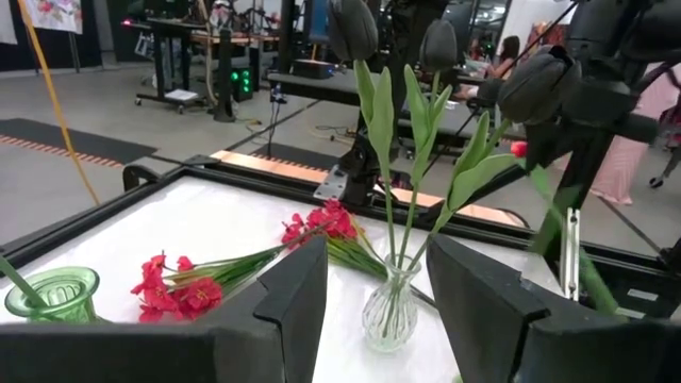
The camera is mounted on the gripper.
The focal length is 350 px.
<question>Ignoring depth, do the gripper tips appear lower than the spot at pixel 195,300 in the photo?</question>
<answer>no</answer>
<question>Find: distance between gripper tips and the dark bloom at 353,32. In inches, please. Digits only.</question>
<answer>7.2</answer>
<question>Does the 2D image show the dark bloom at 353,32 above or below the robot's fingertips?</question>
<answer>above</answer>
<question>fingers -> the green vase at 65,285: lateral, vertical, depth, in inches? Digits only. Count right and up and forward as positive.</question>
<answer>(-8.2, -3.5, 4.3)</answer>
